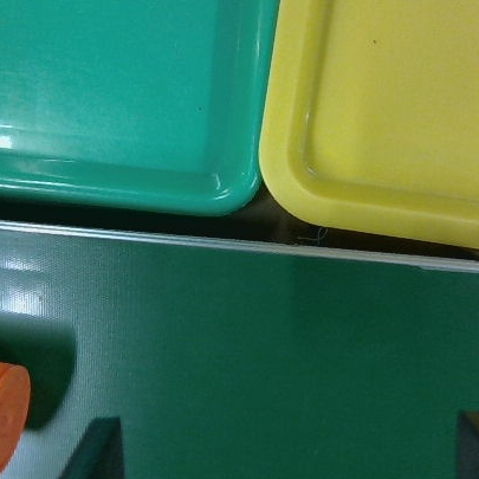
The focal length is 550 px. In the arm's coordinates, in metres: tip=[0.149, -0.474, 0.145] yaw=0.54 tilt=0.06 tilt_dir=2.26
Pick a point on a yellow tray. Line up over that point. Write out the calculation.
Yellow tray: at (444, 101)
Spot straight below the gripper: (274, 352)
Offset right in the picture ≈ 0.095 m
Offset up in the picture ≈ 0.118 m
Picture right, in the arm's axes = (cos(yaw), sin(yaw)) = (cos(0.54), sin(0.54)) = (0.858, 0.514)
Picture up, in the arm's axes = (-sin(yaw), cos(yaw)) = (-0.514, 0.858)
Move = offset right * picture right + offset up * picture up = 0.095 * (0.858, 0.514) + 0.118 * (-0.514, 0.858) = (0.021, 0.150) m
Goal = tip + move = (0.149, -0.474) + (0.021, 0.150) = (0.170, -0.324) m
Distance to move = sqrt(0.021^2 + 0.150^2) = 0.151 m
Lined up already (within 0.02 m)? 0.151 >= 0.02, so no
